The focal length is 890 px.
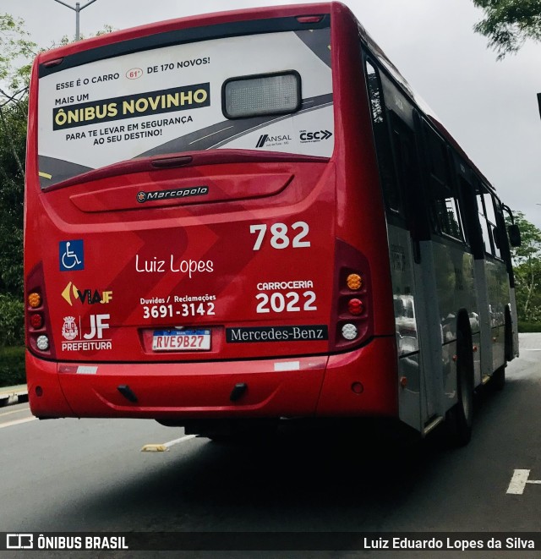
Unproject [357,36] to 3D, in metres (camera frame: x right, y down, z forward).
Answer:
(0.58, -1.62, 5.97)

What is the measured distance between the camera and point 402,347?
599 centimetres

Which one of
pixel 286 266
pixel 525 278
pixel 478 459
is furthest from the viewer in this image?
pixel 525 278

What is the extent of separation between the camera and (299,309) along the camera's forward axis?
224 inches

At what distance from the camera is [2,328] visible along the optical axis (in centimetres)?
2422

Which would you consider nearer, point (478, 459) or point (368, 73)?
point (368, 73)

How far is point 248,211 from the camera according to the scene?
19.1ft

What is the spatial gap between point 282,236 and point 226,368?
3.04 ft

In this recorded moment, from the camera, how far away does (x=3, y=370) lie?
19641mm

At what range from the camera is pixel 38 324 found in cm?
640

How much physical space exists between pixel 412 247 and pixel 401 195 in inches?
16.0

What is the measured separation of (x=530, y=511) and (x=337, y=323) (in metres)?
1.87

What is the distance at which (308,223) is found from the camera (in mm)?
5730

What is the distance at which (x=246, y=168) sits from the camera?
586cm

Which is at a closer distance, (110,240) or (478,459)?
(110,240)

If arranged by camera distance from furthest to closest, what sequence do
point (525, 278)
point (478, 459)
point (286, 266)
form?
point (525, 278)
point (478, 459)
point (286, 266)

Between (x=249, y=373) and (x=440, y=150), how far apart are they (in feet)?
12.9

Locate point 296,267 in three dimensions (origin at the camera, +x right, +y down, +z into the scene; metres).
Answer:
(0.17, -0.08, 5.73)

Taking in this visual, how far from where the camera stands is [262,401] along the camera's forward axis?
18.7ft

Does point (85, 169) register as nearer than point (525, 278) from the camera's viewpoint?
Yes

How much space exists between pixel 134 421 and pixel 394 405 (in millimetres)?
6371

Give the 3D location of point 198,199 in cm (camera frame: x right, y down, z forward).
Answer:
(-48, -54, 596)

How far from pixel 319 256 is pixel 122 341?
148cm
